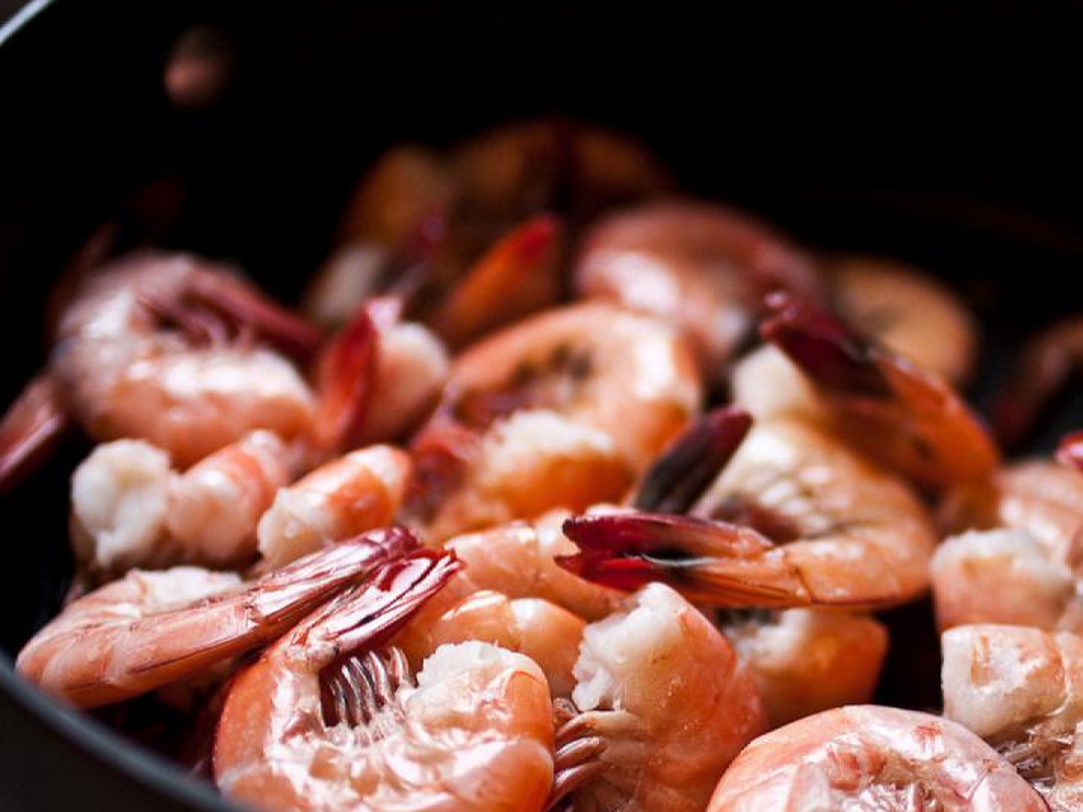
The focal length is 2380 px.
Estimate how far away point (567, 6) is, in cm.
49.7
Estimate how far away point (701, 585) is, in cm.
36.8
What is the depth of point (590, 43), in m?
0.506
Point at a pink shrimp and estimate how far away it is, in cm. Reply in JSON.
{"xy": [186, 622], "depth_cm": 35.4}
